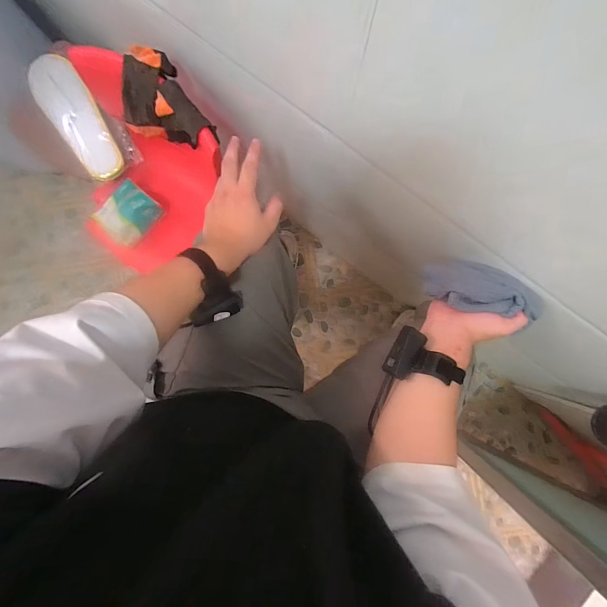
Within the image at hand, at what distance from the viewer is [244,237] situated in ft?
1.373

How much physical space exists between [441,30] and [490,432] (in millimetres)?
1139

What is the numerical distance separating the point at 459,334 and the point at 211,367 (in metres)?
0.359

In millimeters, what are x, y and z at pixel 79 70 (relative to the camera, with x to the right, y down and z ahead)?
(-375, -391, 516)

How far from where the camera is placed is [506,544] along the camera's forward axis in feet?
3.229

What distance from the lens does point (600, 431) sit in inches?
23.13

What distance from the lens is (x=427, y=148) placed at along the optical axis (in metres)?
0.332

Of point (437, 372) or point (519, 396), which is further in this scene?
point (519, 396)

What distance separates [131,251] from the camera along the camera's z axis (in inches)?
27.17

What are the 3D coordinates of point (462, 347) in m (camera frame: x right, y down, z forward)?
(0.220, 0.060, 0.426)

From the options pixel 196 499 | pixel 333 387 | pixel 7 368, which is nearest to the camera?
pixel 7 368

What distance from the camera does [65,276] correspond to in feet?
3.195

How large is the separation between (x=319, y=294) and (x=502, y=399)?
0.693 m

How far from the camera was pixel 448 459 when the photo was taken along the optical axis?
0.386 meters

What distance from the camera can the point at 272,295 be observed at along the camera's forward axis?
501mm

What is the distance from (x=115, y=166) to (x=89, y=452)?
2.116 feet

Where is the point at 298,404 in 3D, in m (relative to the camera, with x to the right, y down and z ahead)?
(-0.008, 0.162, 0.495)

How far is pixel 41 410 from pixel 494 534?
1.277m

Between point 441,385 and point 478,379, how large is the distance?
2.396ft

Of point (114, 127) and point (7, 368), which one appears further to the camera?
point (114, 127)

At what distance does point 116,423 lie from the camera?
25.6 cm

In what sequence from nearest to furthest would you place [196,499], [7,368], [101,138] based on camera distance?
[7,368] → [196,499] → [101,138]

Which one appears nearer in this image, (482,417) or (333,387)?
(333,387)
